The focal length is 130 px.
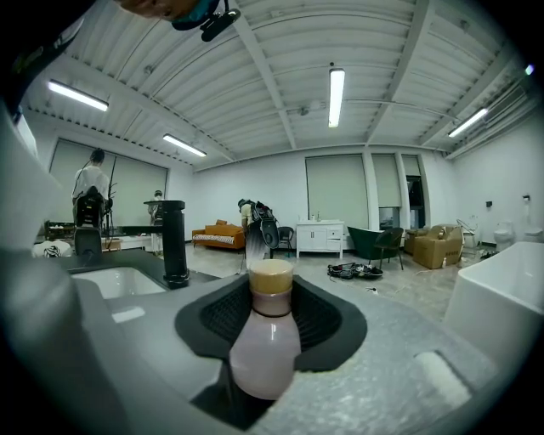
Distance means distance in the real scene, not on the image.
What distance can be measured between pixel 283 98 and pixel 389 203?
3.370 metres

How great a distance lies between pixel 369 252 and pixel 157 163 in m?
5.873

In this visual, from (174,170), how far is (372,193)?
578.1cm

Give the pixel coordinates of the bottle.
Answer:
[265,340]

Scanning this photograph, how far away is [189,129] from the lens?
210.7 centimetres

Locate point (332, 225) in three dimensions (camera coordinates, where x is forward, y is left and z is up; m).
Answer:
(2.479, -1.235, -0.233)

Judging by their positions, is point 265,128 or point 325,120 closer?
point 325,120

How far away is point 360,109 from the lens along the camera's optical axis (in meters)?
1.718

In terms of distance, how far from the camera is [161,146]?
2.632 metres

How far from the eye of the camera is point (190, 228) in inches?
164.52

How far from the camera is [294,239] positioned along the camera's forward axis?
3.103m

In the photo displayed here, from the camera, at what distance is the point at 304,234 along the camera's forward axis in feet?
8.695

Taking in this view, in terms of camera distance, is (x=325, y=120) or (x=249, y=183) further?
(x=249, y=183)

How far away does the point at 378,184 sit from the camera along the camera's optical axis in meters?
2.693

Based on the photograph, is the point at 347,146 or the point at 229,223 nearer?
the point at 347,146

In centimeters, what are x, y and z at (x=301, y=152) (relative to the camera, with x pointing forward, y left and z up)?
(326.2, -79.0, 168.0)

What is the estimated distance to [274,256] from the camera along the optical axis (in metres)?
2.795

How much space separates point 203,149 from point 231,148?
32.48 inches
